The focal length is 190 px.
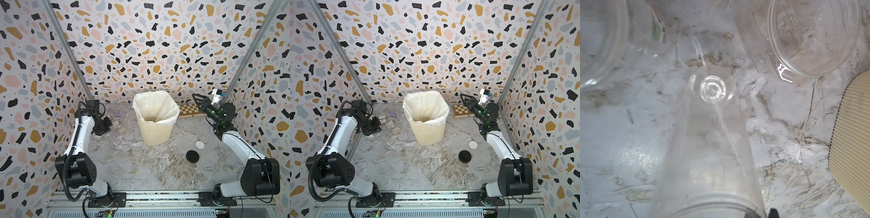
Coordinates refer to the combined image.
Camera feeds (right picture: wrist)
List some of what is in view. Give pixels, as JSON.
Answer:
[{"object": "clear jar", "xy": [702, 158]}]

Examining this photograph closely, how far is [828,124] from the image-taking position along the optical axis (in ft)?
0.949

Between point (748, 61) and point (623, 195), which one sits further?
point (623, 195)

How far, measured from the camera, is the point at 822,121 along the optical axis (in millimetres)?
286

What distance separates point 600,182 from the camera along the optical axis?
0.265 m

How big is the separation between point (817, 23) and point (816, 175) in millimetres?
234

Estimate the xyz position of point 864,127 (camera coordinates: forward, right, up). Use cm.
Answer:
(23.0, 19.4, -2.4)

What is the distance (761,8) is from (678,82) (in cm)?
13.5

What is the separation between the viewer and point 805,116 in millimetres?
280

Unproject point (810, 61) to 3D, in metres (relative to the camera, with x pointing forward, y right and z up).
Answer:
(0.261, 0.127, 0.065)

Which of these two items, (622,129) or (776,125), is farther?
(776,125)

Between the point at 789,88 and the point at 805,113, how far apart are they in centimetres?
4.9

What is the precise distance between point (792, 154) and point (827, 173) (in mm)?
87

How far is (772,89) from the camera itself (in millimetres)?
263

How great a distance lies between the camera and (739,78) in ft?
0.835

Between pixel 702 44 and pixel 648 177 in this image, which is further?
pixel 648 177

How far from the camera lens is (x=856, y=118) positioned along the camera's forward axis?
24.6cm

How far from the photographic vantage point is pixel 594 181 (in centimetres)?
26.3
